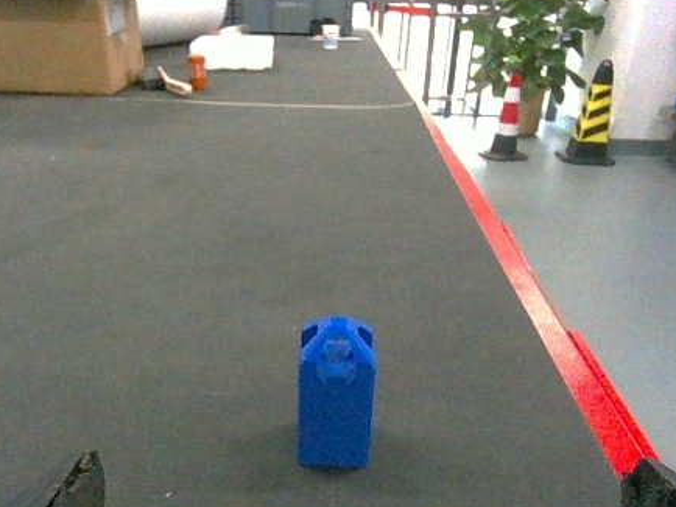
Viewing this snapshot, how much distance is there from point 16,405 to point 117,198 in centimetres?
47.6

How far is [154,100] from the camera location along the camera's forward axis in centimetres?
146.8

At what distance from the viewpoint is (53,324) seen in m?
0.54

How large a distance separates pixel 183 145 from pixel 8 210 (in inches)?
14.92

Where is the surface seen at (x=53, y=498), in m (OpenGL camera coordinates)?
(-0.039, -0.034, -0.080)

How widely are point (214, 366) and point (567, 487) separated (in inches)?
10.62

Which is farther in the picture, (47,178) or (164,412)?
(47,178)

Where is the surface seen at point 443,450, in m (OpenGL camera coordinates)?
(0.070, -0.132, -0.406)

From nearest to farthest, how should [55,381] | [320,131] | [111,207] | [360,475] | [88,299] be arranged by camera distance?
1. [360,475]
2. [55,381]
3. [88,299]
4. [111,207]
5. [320,131]

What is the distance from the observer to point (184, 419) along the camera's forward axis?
42.2 centimetres

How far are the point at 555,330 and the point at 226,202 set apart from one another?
47.9 cm

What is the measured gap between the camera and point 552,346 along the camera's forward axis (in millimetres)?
537

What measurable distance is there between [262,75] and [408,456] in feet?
5.28

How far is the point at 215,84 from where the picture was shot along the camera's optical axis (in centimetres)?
168.8

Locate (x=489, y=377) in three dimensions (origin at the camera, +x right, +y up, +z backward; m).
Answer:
(0.120, -0.099, -0.492)

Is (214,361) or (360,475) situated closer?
(360,475)

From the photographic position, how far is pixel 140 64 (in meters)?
1.70

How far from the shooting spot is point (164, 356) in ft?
1.63

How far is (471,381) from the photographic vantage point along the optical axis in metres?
0.48

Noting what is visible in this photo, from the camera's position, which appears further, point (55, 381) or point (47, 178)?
point (47, 178)

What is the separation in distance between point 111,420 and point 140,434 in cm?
2.9

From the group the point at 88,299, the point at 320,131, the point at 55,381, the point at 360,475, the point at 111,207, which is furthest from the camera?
the point at 320,131

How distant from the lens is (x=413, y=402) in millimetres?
454
